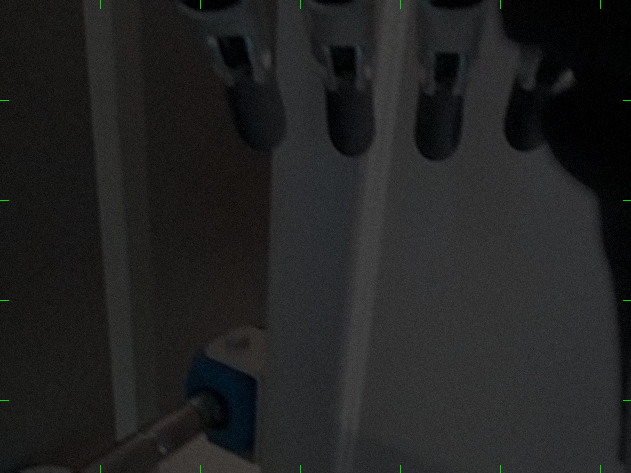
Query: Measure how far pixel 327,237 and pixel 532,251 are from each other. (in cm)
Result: Approx. 9.6 cm
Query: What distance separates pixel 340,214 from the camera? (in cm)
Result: Approx. 24.2 cm
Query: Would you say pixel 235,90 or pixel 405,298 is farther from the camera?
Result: Pixel 405,298
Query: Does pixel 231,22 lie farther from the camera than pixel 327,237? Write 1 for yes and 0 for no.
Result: 0
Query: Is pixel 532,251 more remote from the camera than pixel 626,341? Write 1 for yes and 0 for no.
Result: 1
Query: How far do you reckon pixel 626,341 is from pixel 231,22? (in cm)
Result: Approx. 10.1 cm
